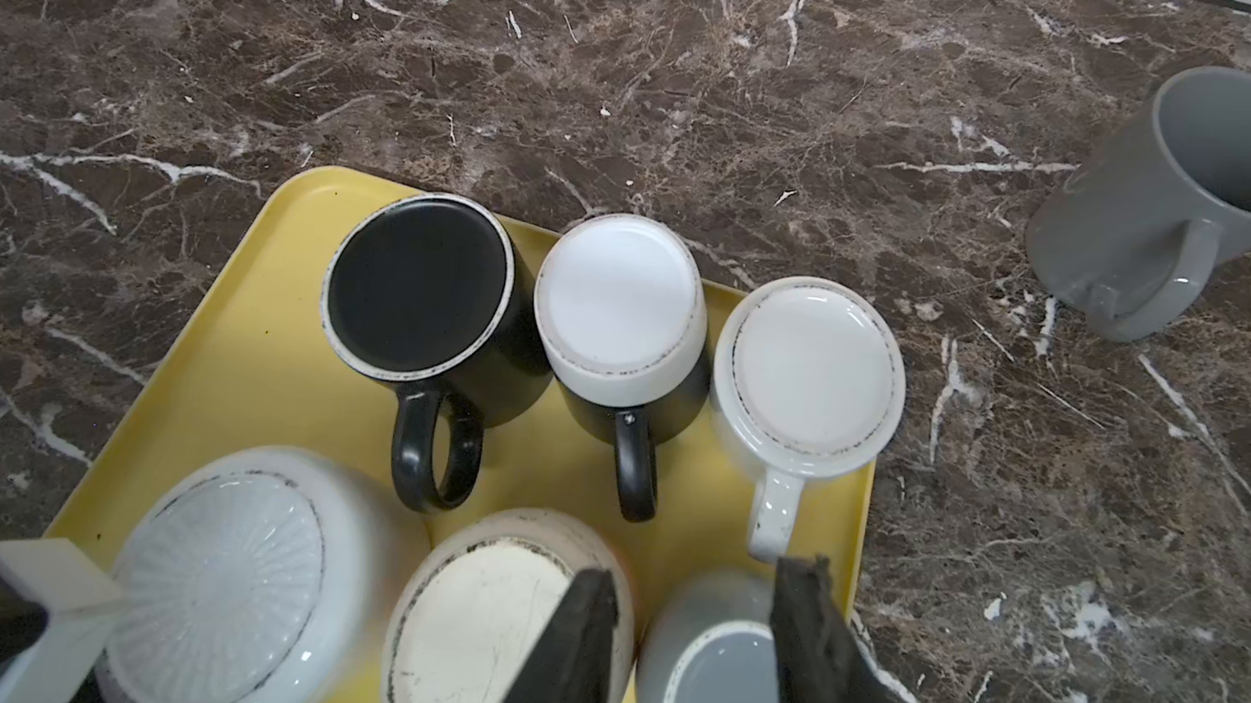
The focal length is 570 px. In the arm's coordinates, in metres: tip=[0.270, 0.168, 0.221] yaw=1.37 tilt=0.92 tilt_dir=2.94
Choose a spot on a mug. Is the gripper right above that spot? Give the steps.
Mug: at (1218, 168)
Going straight down, the gripper lands at: (688, 575)
Gap right in the picture ≈ 0.279 m
Gap up in the picture ≈ 0.175 m
Picture right, in the arm's axes = (cos(yaw), sin(yaw)) = (cos(1.37), sin(1.37)) = (0.199, 0.980)
Picture up, in the arm's axes = (-sin(yaw), cos(yaw)) = (-0.980, 0.199)
Move = gap right · picture right + gap up · picture up = 0.279 · (0.199, 0.980) + 0.175 · (-0.980, 0.199) = (-0.116, 0.308) m
Target = tip + move = (0.270, 0.168) + (-0.116, 0.308) = (0.154, 0.476) m
Length of the move = √((-0.116)² + 0.308²) = 0.329 m
Lined up (within 0.02 m)? 0.329 ≥ 0.02, so no
